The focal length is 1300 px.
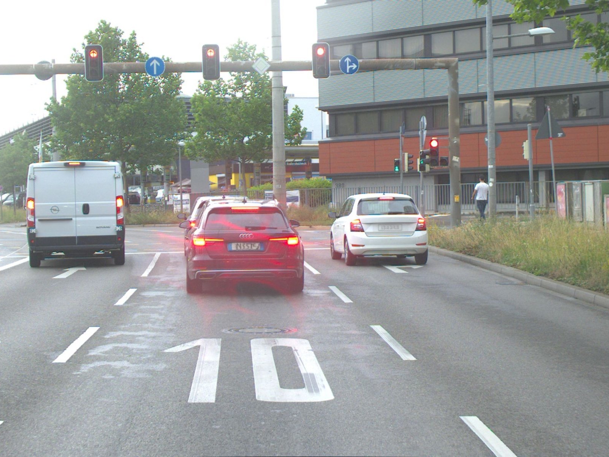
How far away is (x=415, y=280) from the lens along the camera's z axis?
21536mm

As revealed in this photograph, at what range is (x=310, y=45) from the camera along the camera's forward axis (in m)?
38.8

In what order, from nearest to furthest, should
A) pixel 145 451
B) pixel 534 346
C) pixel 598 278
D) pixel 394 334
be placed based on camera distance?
pixel 145 451, pixel 534 346, pixel 394 334, pixel 598 278

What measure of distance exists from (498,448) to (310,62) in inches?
1246

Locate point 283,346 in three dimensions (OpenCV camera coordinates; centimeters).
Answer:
(-21, 116, 1294)

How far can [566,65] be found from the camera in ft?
220

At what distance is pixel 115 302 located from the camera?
702 inches

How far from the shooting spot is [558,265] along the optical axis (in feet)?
71.8

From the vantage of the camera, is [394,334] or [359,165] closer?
[394,334]

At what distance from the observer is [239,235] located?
19031 millimetres

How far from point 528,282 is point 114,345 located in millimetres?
10013

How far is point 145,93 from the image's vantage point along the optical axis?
6986cm

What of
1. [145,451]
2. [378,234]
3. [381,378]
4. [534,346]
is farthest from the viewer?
[378,234]

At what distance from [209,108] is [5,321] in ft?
158

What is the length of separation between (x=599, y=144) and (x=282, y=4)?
68.0 ft

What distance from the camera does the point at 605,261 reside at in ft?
67.0

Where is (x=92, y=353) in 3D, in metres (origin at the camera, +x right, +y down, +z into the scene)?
(-2.00, 1.18, 12.33)

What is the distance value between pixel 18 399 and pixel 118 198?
17818 mm

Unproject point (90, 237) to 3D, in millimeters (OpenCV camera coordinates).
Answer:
(-4492, 181, 27328)

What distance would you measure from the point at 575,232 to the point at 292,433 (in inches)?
693

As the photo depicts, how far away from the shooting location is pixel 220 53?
126 ft

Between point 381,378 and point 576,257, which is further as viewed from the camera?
point 576,257

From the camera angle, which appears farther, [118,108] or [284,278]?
[118,108]
